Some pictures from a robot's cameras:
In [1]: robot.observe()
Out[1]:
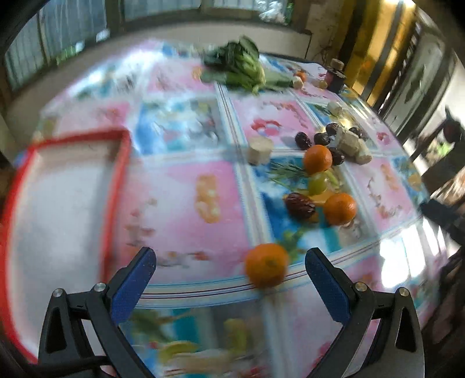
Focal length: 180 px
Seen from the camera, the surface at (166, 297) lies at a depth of 11.6 centimetres.
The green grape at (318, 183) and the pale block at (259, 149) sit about 6.7 centimetres from each other.
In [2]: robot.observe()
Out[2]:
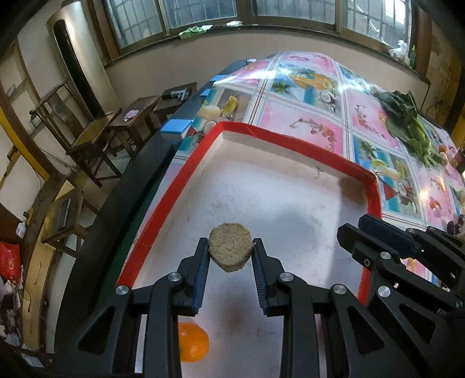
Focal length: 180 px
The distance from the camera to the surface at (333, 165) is 16.7 centimetres.
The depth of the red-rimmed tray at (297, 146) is 17.3 centimetres.
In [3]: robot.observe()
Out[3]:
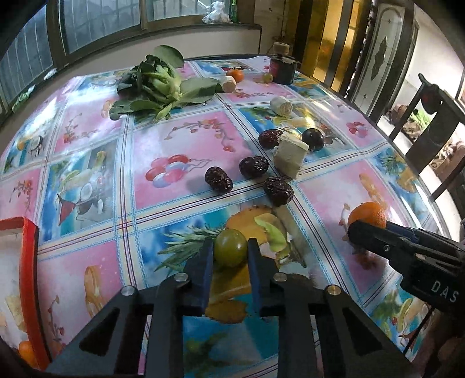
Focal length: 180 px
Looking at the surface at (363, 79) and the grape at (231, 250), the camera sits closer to the grape at (231, 250).
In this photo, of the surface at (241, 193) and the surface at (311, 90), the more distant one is the surface at (311, 90).
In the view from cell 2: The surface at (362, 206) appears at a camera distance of 15.4 centimetres.
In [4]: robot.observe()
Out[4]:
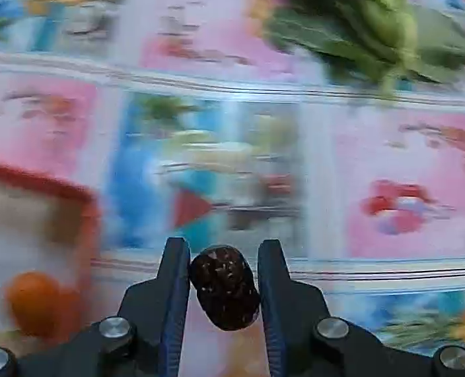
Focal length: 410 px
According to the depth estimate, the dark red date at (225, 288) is 10.7 centimetres from the camera.
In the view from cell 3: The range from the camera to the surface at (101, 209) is 12.9 centimetres.
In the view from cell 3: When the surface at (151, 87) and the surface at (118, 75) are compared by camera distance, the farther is the surface at (118, 75).
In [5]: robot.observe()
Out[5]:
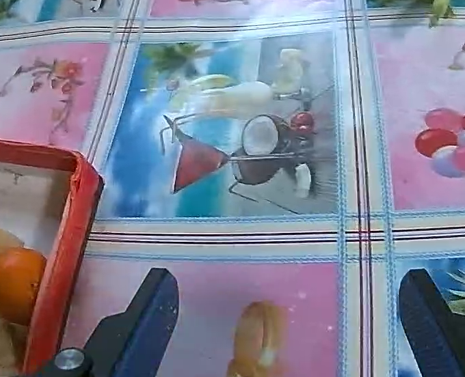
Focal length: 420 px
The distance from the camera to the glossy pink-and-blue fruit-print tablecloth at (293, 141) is 18.8 centimetres.
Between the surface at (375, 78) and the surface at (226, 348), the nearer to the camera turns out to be the surface at (226, 348).
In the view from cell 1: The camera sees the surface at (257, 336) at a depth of 10.5 centimetres.
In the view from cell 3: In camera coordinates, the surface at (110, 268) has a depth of 10.3 centimetres.
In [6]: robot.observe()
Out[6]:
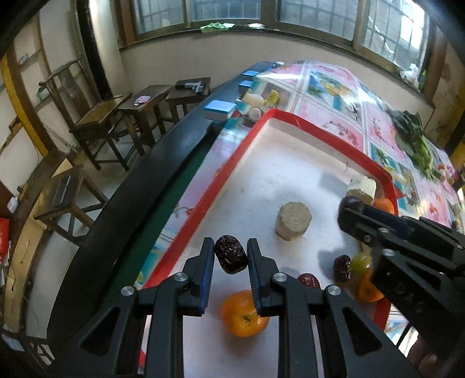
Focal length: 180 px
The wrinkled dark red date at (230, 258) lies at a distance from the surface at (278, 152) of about 13.6 centimetres.
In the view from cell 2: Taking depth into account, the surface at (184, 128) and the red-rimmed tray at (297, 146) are 13.7 centimetres apart.
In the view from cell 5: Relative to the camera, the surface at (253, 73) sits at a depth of 21.8 centimetres.
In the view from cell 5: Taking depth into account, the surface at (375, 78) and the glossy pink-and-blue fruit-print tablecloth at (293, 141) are 5.4 centimetres apart.
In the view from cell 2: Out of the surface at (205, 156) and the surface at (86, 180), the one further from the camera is the surface at (86, 180).
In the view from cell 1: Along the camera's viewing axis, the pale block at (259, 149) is 16.9 centimetres out.
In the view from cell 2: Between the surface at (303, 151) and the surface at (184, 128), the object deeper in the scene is the surface at (184, 128).
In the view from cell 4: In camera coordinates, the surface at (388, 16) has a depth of 28.0 centimetres.
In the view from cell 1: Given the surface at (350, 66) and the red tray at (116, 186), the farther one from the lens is the surface at (350, 66).
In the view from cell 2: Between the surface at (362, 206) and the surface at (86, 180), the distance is 179.0 centimetres.
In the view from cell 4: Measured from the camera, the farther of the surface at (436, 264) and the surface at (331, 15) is the surface at (331, 15).
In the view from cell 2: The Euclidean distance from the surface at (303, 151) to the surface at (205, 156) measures 10.4 centimetres.
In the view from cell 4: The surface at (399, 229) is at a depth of 21.8 centimetres.
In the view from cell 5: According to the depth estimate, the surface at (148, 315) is 10.0 centimetres from the camera.
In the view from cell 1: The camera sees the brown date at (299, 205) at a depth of 14.8 centimetres.
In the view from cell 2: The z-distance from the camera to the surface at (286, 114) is 21.5 centimetres.
